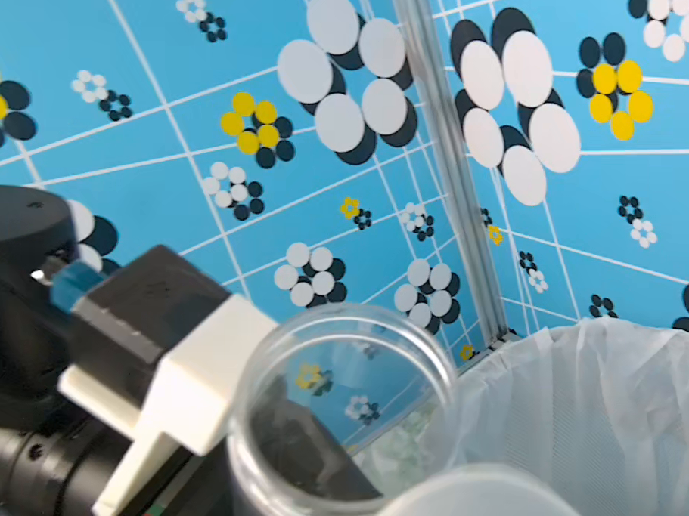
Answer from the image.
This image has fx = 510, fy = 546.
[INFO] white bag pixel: (648, 402)
